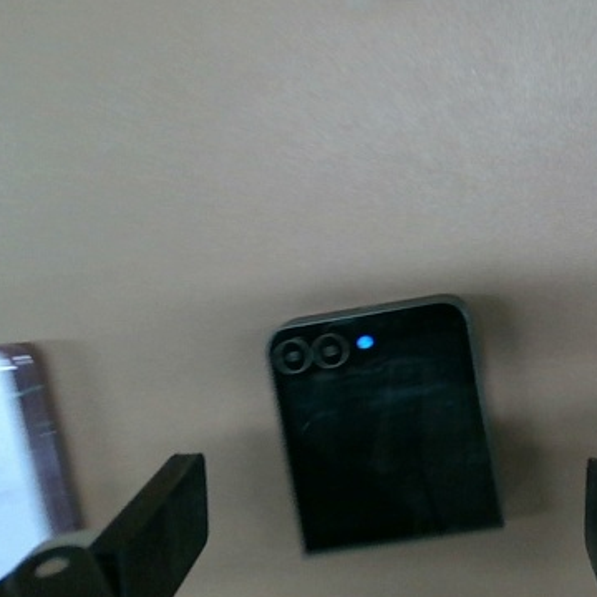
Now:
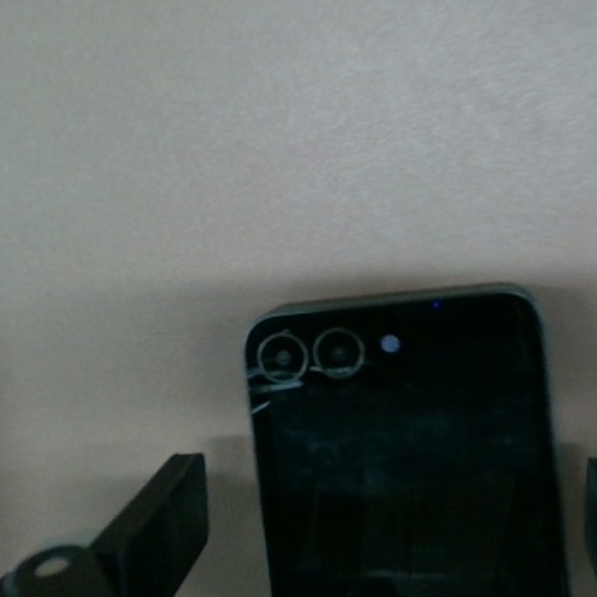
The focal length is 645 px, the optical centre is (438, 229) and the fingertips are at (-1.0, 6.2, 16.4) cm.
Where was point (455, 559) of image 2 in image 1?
[420, 483]
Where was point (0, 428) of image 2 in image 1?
[107, 417]
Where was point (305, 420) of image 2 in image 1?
[312, 395]
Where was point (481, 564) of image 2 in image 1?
[441, 486]
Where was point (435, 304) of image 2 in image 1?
[394, 314]
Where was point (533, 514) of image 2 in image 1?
[470, 451]
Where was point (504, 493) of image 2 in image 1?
[450, 437]
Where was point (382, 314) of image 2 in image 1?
[358, 322]
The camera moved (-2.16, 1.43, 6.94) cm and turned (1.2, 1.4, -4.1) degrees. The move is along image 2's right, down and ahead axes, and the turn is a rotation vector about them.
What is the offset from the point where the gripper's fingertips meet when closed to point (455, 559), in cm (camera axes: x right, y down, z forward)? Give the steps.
In image 1: (420, 483)
Lens distortion: small
Without the rotation = (420, 483) rotated by (-1.2, -1.4, 4.1) degrees = (385, 497)
Disparity in x = 385 - 455 = -70 px
Pixels from centre = 385 - 438 = -53 px
Depth = (focal length * move right - pixels from centre * move ahead) / disparity = (645 * (-2.16) - (-53) * 6.94) / (-70) = (-1393.2 - (-367.82)) / (-70) = -1025.38 / (-70) = 14.6 cm
Right of the camera = (x - centre x) * depth / focal length = (455 - 438) * 14.6 / 645 = 0.4 cm
Down from the camera = (y - centre y) * depth / focal length = (559 - 229) * 14.6 / 645 = 7.5 cm
Offset = (right, down, depth) - fingertips = (0.4, 7.5, 14.6) - (-1.0, 6.2, 16.4) = (1.4, 1.3, -1.8) cm
If I closed now, would that point be between the fingertips? maybe
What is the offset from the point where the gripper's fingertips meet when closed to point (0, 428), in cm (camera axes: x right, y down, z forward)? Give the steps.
In image 1: (107, 417)
Lens distortion: small
Without the rotation = (107, 417) rotated by (-1.2, -1.4, 4.1) degrees = (71, 409)
Disparity in x = 71 - 0 = 71 px
Pixels from centre = 71 - 438 = -367 px
Depth = (focal length * move right - pixels from centre * move ahead) / disparity = (645 * (-2.16) - (-367) * 6.94) / 71 = (-1393.2 - (-2546.98)) / 71 = 1153.78 / 71 = 16.3 cm
Right of the camera = (x - centre x) * depth / focal length = (0 - 438) * 16.3 / 645 = -11.1 cm
Down from the camera = (y - centre y) * depth / focal length = (428 - 229) * 16.3 / 645 = 5.0 cm
Offset = (right, down, depth) - fingertips = (-11.1, 5.0, 16.3) - (-1.0, 6.2, 16.4) = (-10.1, -1.2, -0.1) cm
If I closed now, would that point be between the fingertips? no
